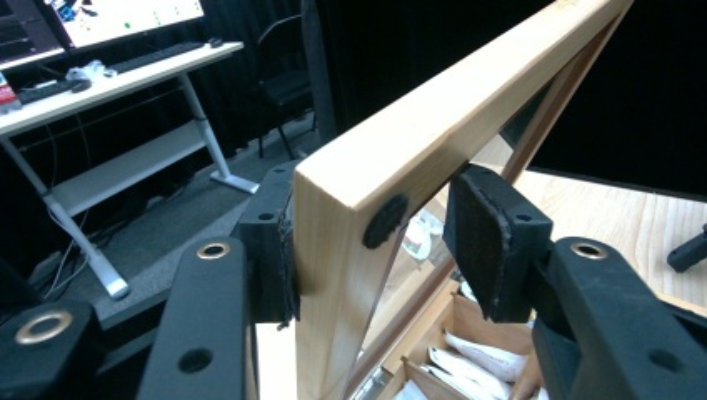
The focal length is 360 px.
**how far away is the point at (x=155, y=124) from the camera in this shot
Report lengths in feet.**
I'd estimate 6.1 ft.

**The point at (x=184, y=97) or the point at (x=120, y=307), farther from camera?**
It would be the point at (x=184, y=97).

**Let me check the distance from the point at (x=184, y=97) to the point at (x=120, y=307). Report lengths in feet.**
Estimated: 3.6 ft.

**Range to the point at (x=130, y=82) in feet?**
Somewhere near 4.2 ft.

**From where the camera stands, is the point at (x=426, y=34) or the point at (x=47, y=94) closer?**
It's the point at (x=426, y=34).

